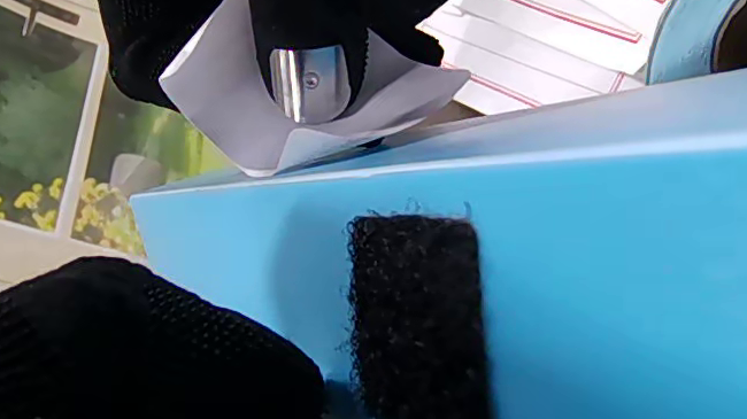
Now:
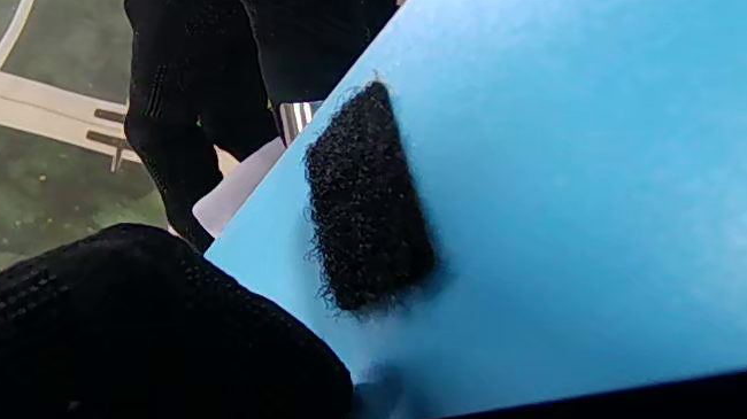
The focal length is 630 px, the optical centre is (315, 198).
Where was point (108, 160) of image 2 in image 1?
[20, 21]
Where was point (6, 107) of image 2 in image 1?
out of view
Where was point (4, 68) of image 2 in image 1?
out of view
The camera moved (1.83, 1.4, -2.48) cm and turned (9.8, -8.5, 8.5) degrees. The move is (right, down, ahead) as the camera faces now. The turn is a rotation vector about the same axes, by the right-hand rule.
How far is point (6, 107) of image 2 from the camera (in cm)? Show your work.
Same point in image 1: out of view, so can't triangulate
Depth by eye ≈ 62.2 cm
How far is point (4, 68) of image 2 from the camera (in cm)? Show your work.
Same point in image 1: out of view, so can't triangulate
Depth by eye ≈ 65.6 cm
